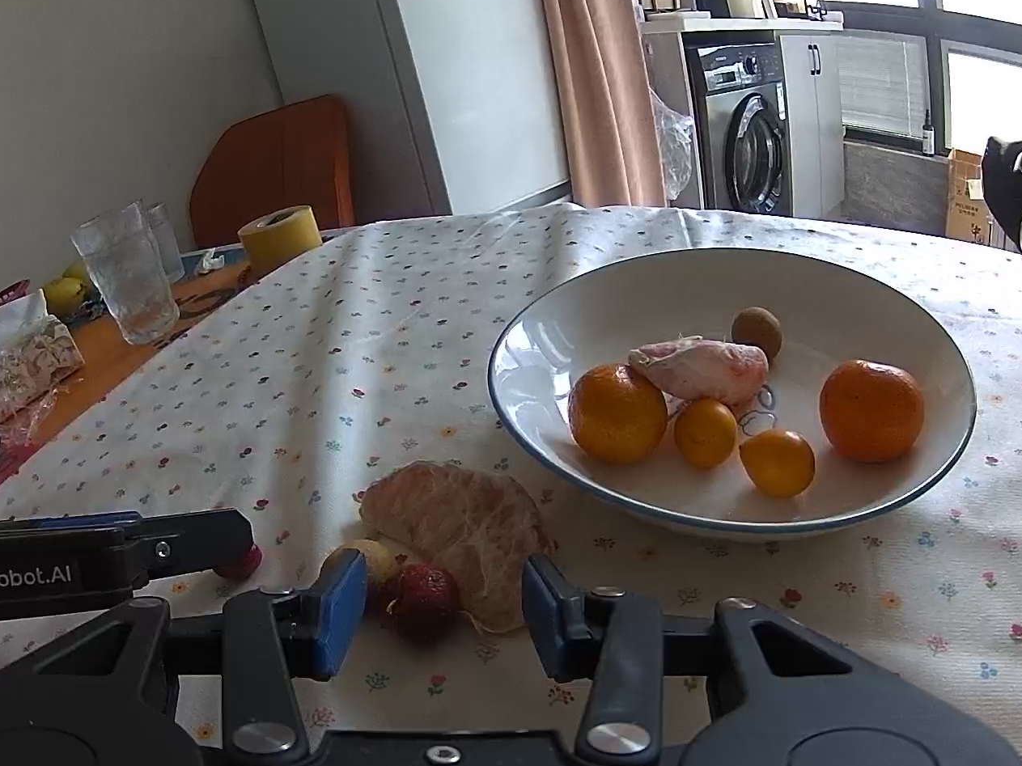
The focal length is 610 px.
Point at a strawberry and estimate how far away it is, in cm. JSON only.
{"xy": [426, 602], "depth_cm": 18.2}
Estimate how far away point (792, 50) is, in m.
1.561
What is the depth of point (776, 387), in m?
0.245
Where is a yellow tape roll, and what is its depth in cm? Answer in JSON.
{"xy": [278, 237], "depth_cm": 56.0}
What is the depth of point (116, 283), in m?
0.479
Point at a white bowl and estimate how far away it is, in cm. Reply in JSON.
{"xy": [836, 314], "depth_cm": 25.0}
